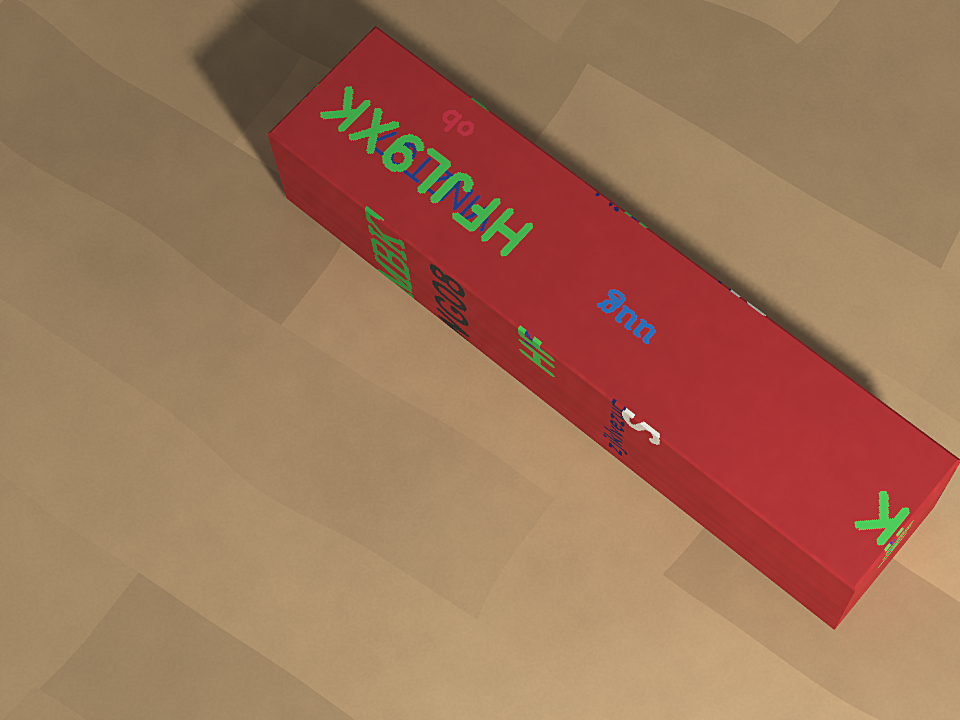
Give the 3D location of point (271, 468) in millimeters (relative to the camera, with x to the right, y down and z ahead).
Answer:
(-54, 28, 498)

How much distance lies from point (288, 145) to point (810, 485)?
15.6 centimetres

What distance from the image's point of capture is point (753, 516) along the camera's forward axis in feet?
1.483

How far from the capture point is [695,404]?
459mm

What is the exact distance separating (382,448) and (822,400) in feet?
0.376

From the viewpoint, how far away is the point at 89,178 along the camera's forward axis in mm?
532

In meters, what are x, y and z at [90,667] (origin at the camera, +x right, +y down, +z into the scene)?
(-0.097, 0.076, 0.480)

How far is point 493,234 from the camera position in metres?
0.478

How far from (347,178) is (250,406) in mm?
66

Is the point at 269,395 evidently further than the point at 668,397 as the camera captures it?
Yes

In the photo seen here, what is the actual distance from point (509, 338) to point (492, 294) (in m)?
0.014

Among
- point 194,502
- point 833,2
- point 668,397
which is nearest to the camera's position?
point 668,397

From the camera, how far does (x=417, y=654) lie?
0.478 meters

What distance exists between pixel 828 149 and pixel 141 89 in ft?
0.628

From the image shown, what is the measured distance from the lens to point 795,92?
533mm

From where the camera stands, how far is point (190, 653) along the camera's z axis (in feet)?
1.577

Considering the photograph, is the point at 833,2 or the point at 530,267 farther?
the point at 833,2

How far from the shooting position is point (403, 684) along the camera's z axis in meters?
0.476

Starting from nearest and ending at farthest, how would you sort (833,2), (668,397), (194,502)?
(668,397), (194,502), (833,2)

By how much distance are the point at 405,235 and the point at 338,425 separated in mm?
56

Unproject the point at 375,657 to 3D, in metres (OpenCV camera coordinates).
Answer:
(-0.026, 0.074, 0.478)

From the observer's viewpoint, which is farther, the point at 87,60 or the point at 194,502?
the point at 87,60

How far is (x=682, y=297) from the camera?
470 mm
